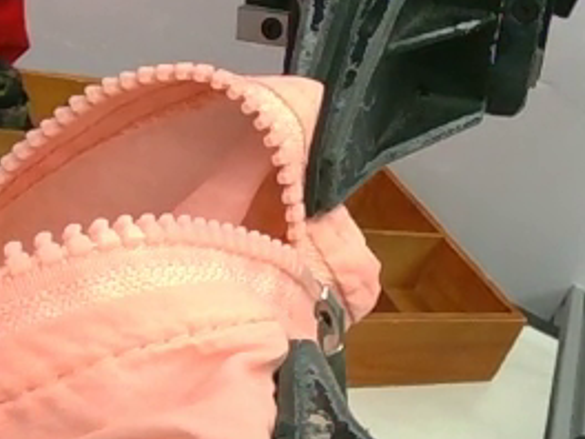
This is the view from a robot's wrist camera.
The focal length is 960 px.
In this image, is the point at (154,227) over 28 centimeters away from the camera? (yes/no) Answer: no
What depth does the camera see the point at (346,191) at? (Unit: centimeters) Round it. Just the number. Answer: 19
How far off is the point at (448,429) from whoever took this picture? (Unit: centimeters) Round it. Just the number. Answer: 54
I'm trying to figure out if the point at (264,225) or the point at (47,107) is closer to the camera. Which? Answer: point at (264,225)
